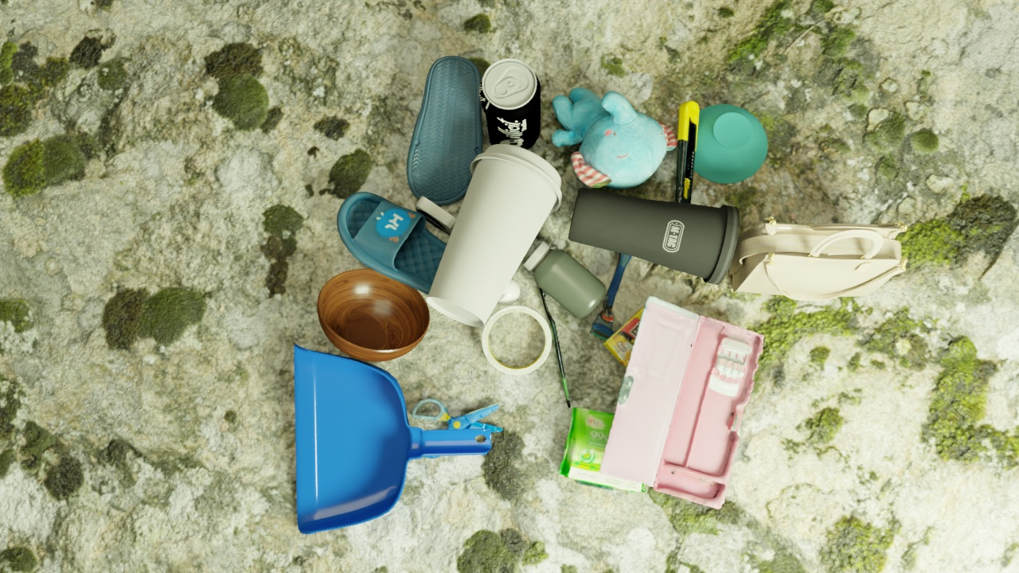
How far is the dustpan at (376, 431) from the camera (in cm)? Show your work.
Opposite edges: (294, 431), (501, 431)
Physical span across the view ~ 26.7 cm
Span in the image = 501 - 294 = 207 px
Focal length ~ 730 px
Depth = focal length * physical span / span in the image = 730 * 26.7 / 207 = 94.2 cm
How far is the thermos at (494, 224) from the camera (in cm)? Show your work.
Opposite edges: (533, 152), (439, 313)
Physical span across the view ~ 24.4 cm
Span in the image = sqrt((533 - 439)**2 + (313 - 152)**2) = 186 px
Depth = focal length * physical span / span in the image = 730 * 24.4 / 186 = 95.8 cm
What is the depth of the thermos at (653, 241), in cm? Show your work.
Opposite edges: (572, 215), (736, 247)
Physical span across the view ~ 22.1 cm
Span in the image = sqrt((736 - 572)**2 + (247 - 215)**2) = 167 px
Depth = focal length * physical span / span in the image = 730 * 22.1 / 167 = 96.6 cm
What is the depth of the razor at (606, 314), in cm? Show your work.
Opposite edges: (623, 253), (602, 339)
Physical span across the view ~ 12.2 cm
Span in the image = sqrt((623 - 602)**2 + (339 - 253)**2) = 89 px
Depth = focal length * physical span / span in the image = 730 * 12.2 / 89 = 100.1 cm
